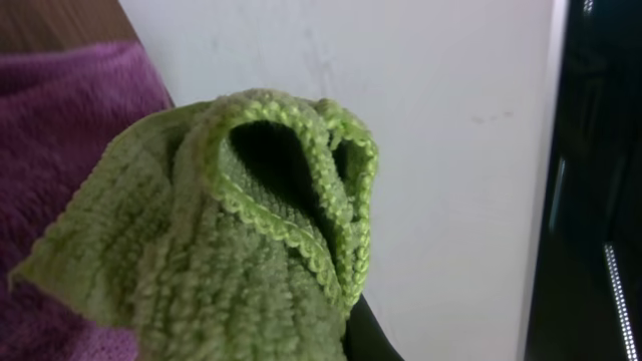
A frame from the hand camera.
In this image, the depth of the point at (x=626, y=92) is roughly 82.4 inches.
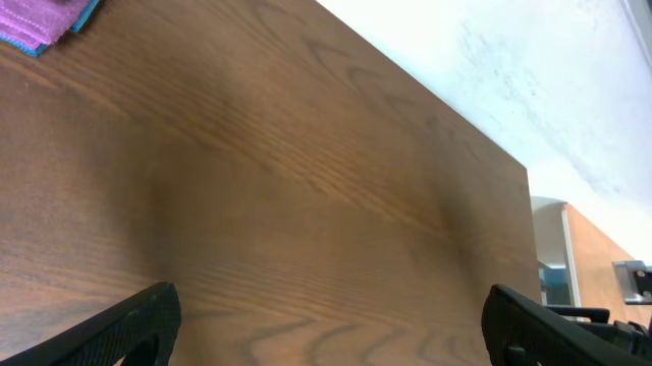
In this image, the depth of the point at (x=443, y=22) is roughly 24.8 inches.
